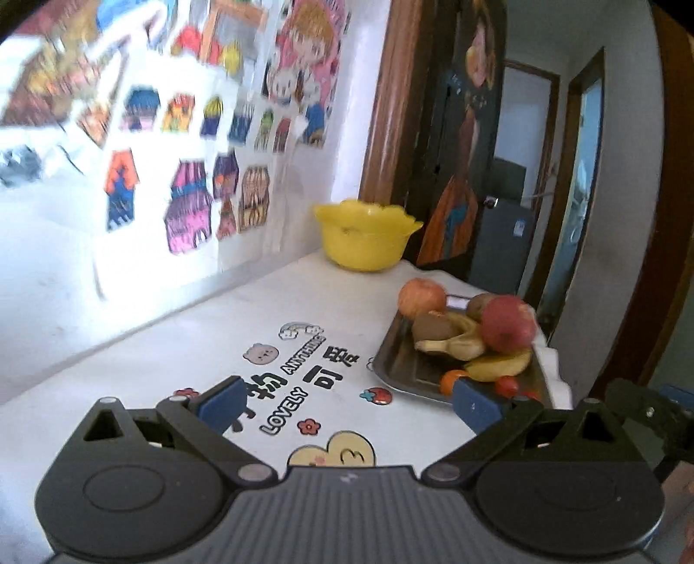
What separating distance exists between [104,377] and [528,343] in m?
0.431

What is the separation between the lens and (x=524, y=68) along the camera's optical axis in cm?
175.4

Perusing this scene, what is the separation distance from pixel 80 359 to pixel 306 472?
309mm

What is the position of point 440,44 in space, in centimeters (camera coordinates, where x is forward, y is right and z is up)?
(73.5, 28.2, 79.9)

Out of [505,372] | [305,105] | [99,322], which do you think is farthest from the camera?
[305,105]

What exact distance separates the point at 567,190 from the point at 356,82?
81.77 inches

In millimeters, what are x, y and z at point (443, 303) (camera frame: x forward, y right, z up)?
(415, 124, -4)

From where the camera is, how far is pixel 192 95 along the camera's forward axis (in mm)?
272

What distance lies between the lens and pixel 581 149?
68.41 inches

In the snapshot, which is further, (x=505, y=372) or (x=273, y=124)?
(x=273, y=124)

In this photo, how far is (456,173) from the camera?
1086 mm

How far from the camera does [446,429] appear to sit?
0.857ft

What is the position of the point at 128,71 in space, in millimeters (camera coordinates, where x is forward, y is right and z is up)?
(186, -205, 213)

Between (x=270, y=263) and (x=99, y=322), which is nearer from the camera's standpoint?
(x=99, y=322)

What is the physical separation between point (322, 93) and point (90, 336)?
574 millimetres

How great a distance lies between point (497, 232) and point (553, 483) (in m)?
2.061

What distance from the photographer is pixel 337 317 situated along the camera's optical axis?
1.425 ft

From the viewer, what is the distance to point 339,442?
23.3 cm

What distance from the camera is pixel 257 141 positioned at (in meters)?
0.420

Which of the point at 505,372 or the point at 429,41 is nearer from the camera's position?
the point at 505,372

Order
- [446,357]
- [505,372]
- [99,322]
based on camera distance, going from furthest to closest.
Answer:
[446,357]
[505,372]
[99,322]

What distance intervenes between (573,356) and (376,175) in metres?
1.282

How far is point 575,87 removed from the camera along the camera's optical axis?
5.179 feet
